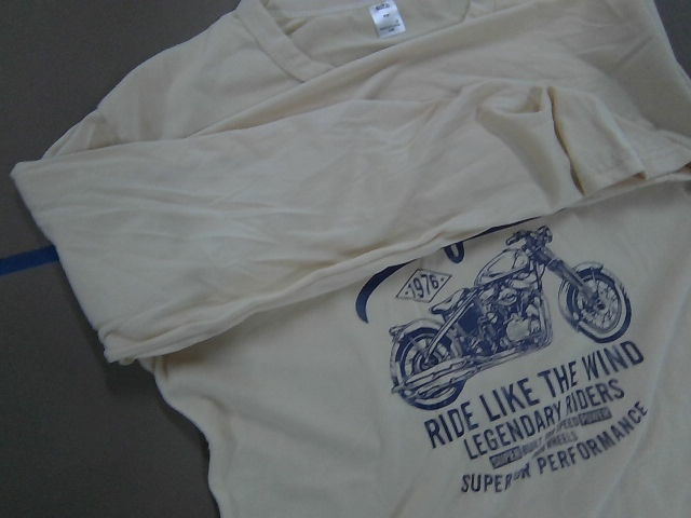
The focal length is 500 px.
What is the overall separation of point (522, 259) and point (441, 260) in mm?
56

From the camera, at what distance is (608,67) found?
1.213 ft

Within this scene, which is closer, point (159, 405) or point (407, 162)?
point (159, 405)

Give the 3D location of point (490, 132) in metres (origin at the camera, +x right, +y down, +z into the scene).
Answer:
(0.100, -0.090, 0.348)

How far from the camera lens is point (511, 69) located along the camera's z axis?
0.360 meters

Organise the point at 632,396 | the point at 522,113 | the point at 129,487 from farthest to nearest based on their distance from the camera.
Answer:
1. the point at 522,113
2. the point at 632,396
3. the point at 129,487

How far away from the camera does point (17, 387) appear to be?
0.282 meters

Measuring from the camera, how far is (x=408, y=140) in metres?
0.339

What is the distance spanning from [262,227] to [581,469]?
245 mm

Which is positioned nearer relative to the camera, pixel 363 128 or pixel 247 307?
pixel 247 307

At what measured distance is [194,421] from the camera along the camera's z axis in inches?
11.25

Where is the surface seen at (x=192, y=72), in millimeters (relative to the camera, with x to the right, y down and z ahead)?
(-100, -124, 329)

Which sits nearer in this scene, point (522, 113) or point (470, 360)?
point (470, 360)

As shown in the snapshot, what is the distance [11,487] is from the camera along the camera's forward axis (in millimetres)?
272

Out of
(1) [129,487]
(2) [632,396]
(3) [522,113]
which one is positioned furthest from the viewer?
(3) [522,113]

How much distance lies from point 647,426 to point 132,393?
1.044 ft

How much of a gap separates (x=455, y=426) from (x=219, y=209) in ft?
0.640

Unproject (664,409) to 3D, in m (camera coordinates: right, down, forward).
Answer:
(0.206, 0.096, 0.324)

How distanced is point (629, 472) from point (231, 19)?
0.391 m

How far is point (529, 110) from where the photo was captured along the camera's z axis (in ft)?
1.166

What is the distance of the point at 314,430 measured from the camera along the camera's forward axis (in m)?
0.292

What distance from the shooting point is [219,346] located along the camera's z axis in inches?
11.68

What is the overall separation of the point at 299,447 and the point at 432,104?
240mm
